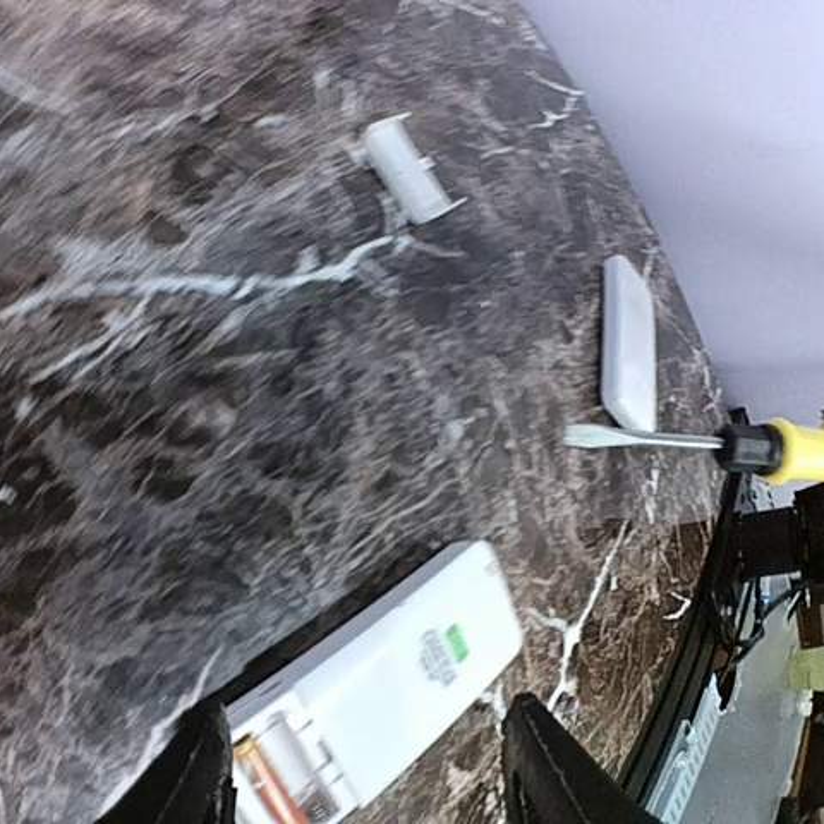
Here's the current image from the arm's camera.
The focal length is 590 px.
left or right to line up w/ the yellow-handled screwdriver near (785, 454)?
right
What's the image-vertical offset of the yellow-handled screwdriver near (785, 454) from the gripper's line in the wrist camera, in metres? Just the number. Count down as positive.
-0.023
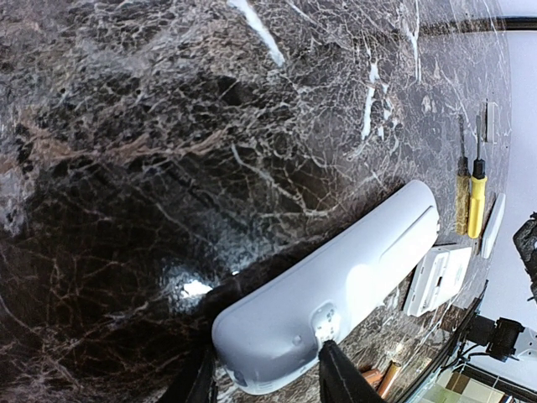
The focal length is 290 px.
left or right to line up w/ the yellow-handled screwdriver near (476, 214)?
right
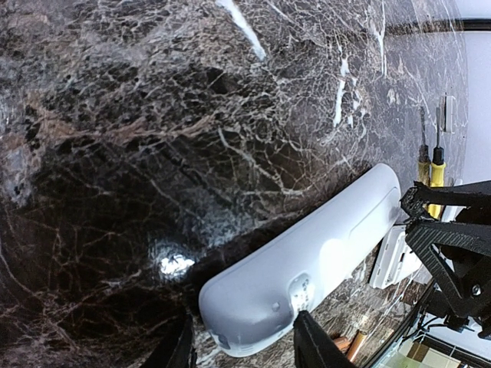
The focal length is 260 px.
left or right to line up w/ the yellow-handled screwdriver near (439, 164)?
right
